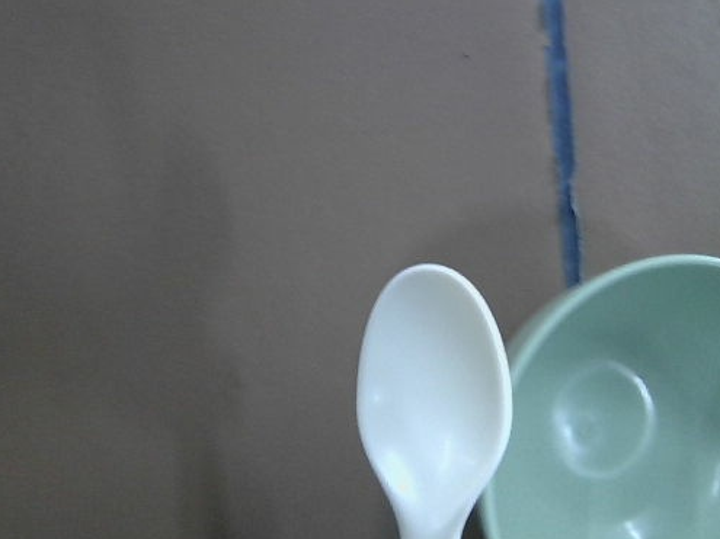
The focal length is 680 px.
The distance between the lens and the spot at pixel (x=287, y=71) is 25 cm.
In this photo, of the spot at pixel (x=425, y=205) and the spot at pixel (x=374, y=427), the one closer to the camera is the spot at pixel (x=374, y=427).
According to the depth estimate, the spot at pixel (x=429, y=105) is 26 cm from the camera.
